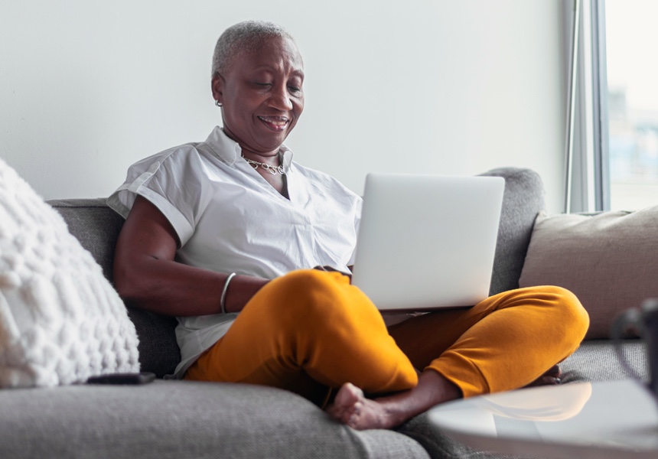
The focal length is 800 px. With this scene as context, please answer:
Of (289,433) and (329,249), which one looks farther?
(329,249)

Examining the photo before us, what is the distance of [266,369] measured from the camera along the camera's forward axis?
1.37 metres

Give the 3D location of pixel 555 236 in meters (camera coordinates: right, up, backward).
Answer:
(0.63, -0.02, -2.24)

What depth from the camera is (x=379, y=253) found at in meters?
1.45

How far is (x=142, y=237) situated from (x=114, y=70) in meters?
0.59

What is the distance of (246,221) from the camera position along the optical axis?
70.9 inches

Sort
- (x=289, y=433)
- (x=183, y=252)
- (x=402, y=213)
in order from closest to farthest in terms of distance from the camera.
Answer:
(x=289, y=433) → (x=402, y=213) → (x=183, y=252)

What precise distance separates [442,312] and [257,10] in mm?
1143

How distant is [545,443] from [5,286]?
31.9 inches

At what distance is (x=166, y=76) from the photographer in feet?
7.07

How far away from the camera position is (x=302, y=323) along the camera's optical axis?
128cm

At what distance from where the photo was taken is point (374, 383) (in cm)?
135

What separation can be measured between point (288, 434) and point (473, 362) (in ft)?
1.49

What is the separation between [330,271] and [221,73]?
77 cm

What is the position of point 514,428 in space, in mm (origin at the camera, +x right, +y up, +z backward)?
(204, -219, -883)

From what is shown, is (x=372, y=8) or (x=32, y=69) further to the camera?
(x=372, y=8)

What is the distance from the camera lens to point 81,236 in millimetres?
1655

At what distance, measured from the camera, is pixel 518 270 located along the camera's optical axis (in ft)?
7.63

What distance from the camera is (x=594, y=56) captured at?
3.23 metres

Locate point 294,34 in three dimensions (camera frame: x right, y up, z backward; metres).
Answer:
(-0.11, 0.60, -2.49)

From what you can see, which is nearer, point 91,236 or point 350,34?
point 91,236

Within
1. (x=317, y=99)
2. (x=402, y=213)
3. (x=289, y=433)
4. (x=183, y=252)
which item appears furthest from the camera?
(x=317, y=99)

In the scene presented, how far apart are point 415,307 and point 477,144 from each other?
1.56 metres
